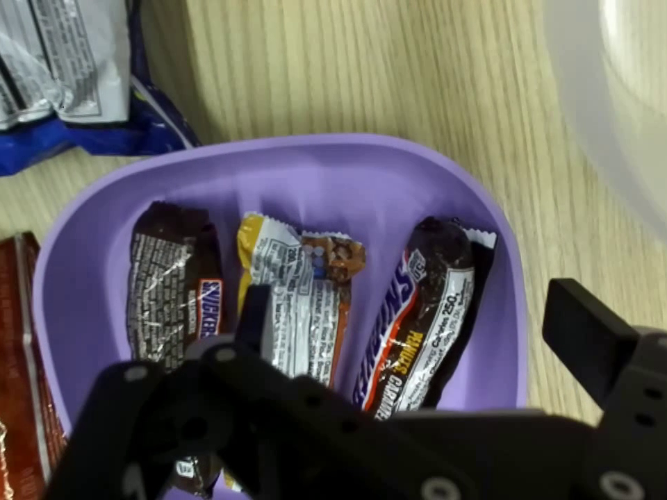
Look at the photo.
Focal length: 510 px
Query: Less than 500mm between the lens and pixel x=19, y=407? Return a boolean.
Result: true
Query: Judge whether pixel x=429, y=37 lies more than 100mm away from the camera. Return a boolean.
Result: true
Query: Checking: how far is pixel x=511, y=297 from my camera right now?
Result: 192mm
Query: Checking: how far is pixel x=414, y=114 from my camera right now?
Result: 198mm
